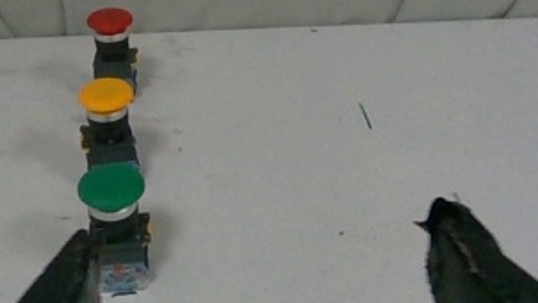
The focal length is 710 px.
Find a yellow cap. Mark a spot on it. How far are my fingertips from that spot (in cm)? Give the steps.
Where the fingertips would meet: at (231, 237), depth ≈ 10.0 cm
Yellow cap: at (105, 95), depth ≈ 48.8 cm
Ahead = object depth − fingertip depth = 48.8 − 10.0 = 38.8 cm
Right of the fingertips ≈ -5.6 cm
Down from the fingertips ≈ -1.1 cm
Straight-line distance = √(ahead² + right² + down²) = √(38.8² + (-5.6)² + (-1.1)²) = 39.2 cm
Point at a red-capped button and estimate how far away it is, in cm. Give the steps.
Position in the image: (109, 20)
Edges: (88, 21), (132, 21)
Size in the image = 132 − 88 = 44 px
Physical size ≈ 3.6 cm
Depth = focal length × physical size / size in the image = 710 × 3.6 / 44 = 58.1 cm
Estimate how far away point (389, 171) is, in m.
0.527
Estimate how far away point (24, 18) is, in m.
0.704
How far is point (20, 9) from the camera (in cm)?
69.5
